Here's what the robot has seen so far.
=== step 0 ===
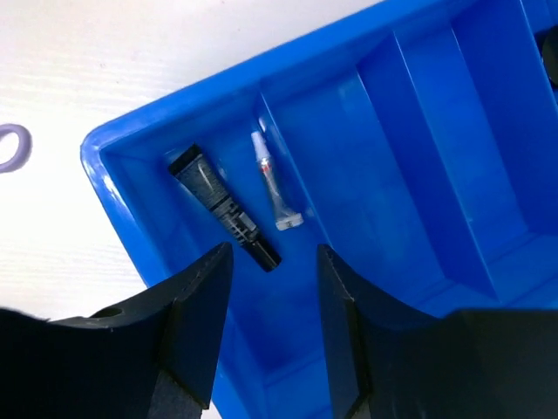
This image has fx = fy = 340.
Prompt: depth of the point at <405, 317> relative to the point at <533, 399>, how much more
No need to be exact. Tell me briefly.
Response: 4 centimeters, approximately.

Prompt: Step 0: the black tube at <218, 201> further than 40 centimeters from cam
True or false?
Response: false

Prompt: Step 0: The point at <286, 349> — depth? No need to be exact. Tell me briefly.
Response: I'd say 26 centimeters.

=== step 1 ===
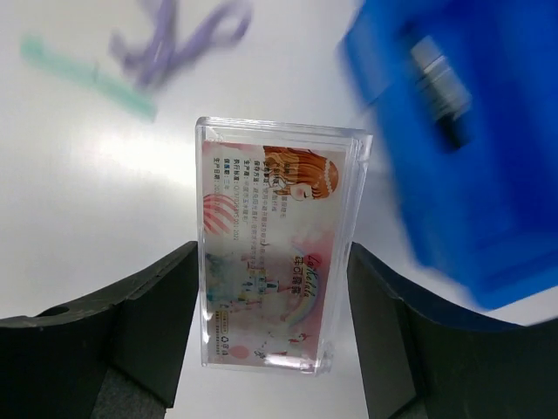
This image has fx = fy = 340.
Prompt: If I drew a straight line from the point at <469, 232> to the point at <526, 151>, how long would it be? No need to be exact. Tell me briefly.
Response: I'd say 7 centimeters.

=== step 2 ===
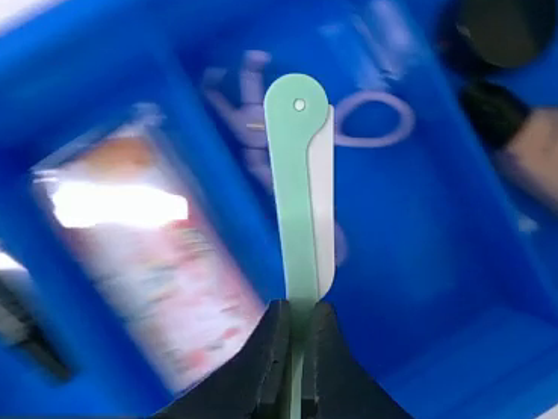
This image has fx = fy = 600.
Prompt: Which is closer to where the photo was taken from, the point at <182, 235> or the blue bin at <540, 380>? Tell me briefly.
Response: The blue bin at <540, 380>, by the look of it.

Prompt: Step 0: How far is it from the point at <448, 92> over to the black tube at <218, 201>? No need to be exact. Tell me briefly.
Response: 19 centimeters

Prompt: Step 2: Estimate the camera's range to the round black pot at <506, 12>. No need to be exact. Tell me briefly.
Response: 24 centimeters.

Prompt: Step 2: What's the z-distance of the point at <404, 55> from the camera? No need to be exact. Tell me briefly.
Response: 24 centimeters, roughly.

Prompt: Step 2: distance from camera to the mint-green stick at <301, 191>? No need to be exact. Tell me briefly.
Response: Roughly 14 centimeters.

